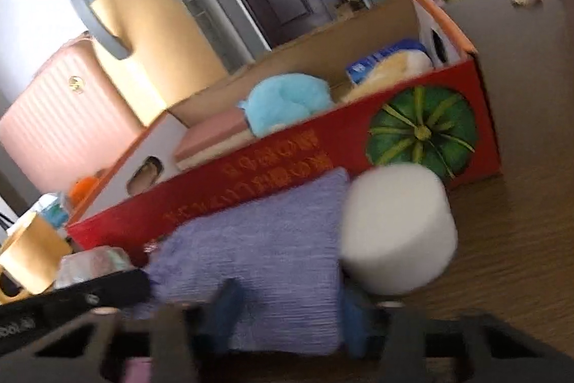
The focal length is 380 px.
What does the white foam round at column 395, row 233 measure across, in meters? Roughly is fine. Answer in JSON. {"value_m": 0.05}
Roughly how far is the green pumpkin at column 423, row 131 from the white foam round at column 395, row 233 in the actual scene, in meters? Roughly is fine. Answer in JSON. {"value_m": 0.06}
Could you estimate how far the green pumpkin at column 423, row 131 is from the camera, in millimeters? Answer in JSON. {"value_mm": 175}
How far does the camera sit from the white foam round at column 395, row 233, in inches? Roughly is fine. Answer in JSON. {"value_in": 6}
